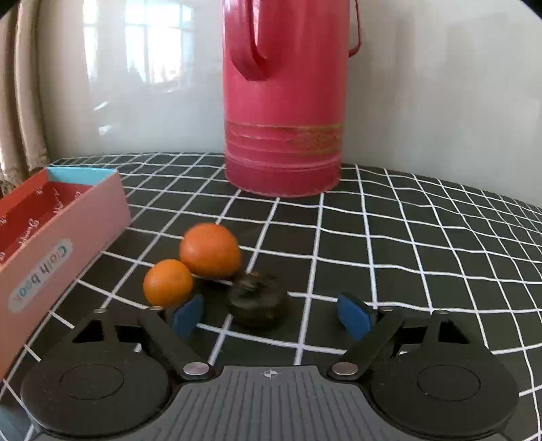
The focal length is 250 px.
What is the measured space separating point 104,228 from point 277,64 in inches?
8.55

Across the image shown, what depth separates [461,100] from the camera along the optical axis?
0.893 feet

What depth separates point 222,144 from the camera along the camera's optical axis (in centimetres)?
40.7

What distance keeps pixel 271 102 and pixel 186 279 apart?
180 mm

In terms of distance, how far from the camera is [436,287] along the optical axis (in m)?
0.168

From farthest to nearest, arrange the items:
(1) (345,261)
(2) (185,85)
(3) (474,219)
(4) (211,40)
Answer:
1. (2) (185,85)
2. (4) (211,40)
3. (3) (474,219)
4. (1) (345,261)

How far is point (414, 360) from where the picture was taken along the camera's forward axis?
0.054 m

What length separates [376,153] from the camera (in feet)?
1.184

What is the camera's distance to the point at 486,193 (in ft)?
1.026

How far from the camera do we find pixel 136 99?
0.383 metres

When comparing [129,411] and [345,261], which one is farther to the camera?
[345,261]

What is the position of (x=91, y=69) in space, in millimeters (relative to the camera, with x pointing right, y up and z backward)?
(-385, 353, -349)

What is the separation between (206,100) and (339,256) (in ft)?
1.101

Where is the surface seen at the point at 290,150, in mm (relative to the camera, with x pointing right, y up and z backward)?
(19, 85, -247)

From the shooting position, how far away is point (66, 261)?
0.501 ft

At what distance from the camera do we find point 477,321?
137 mm

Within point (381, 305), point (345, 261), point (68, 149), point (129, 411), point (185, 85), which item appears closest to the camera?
point (129, 411)

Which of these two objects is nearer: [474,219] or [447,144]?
[474,219]

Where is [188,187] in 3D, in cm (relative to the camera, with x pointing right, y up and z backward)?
(-10.2, 5.6, -29.4)

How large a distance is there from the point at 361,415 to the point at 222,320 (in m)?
0.123

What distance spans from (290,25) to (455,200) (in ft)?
0.984

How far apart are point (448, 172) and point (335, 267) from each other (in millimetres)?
321
